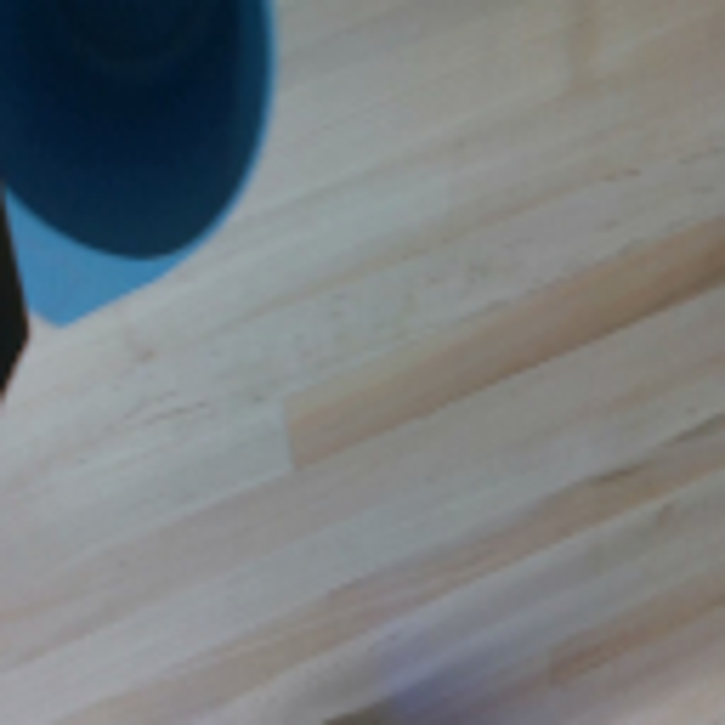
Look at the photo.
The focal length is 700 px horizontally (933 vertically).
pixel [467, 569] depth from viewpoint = 43.1 centimeters
